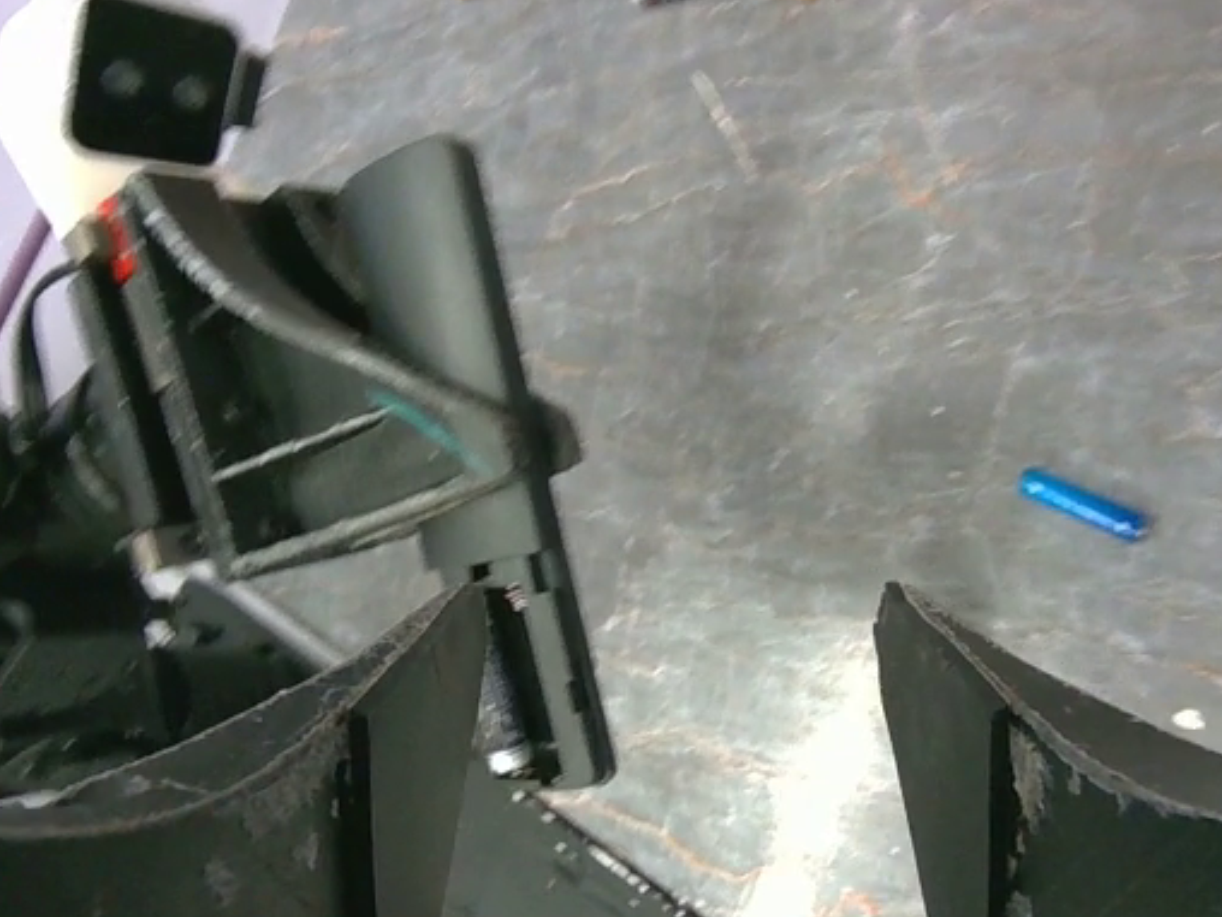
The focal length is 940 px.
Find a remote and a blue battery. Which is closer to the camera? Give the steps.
Remote: at (515, 612), depth ~ 21.4 cm
Blue battery: at (1086, 504), depth ~ 31.7 cm
Comparison: 21.4 < 31.7
Closer to the camera: remote
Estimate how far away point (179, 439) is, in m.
0.225
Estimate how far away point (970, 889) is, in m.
0.103
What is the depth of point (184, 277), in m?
0.227
